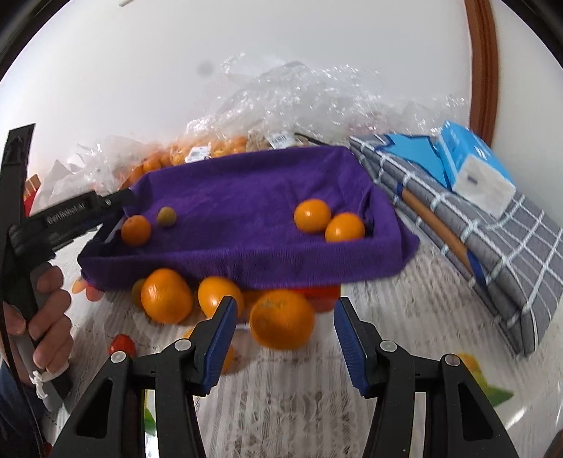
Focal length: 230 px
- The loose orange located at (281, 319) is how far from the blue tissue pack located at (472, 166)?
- It's about 25.5 cm.
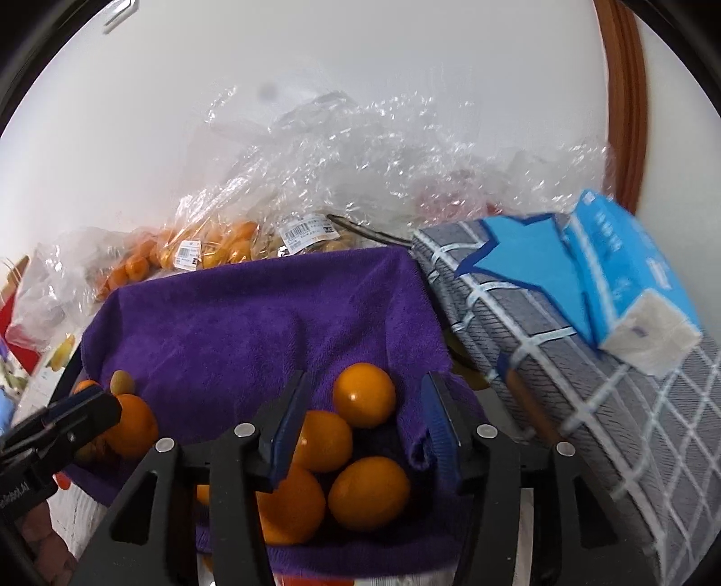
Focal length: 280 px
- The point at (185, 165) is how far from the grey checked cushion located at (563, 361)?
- It's about 48.1 cm.
